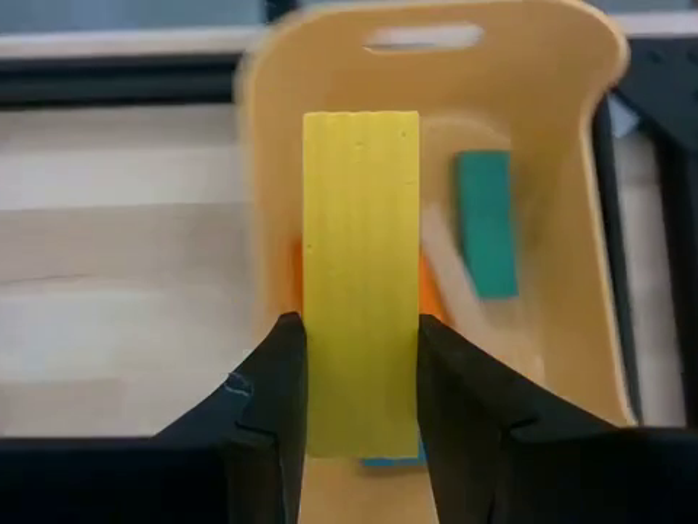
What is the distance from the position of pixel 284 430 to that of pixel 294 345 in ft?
0.074

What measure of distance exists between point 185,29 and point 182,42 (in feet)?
0.034

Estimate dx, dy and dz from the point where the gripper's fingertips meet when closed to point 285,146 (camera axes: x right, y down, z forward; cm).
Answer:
(-3.3, -6.9, 9.7)

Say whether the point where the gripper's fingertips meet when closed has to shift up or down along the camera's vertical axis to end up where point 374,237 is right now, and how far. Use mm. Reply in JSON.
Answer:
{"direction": "up", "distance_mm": 23}

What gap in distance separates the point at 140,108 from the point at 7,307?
0.124m

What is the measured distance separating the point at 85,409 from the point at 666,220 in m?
0.317

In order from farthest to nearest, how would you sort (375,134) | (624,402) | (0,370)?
(0,370), (624,402), (375,134)

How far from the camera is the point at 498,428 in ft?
0.207

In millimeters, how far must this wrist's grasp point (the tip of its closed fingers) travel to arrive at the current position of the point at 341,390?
19

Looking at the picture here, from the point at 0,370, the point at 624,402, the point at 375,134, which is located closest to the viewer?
the point at 375,134

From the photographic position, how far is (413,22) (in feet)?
0.603

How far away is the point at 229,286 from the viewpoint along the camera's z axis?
0.240m

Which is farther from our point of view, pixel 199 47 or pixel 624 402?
pixel 199 47

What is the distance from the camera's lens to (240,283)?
0.789 ft

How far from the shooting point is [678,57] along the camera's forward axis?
24.6cm

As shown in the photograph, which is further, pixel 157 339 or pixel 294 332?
pixel 157 339

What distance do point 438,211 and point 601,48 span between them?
9.7cm

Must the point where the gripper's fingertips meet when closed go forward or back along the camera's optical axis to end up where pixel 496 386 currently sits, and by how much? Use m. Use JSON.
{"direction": "back", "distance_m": 0.038}

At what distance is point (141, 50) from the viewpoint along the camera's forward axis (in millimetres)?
241

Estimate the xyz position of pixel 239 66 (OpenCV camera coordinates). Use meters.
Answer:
(-0.057, -0.100, 0.238)

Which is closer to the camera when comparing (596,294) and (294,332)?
(294,332)

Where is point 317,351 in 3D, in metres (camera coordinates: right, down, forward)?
(-0.006, 0.017, 0.092)

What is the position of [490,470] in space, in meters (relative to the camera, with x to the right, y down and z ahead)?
(0.019, 0.029, 0.066)

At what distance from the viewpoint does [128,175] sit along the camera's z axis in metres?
0.242

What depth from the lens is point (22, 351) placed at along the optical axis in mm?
229

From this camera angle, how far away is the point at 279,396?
0.068 metres

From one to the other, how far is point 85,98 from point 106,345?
0.127 meters
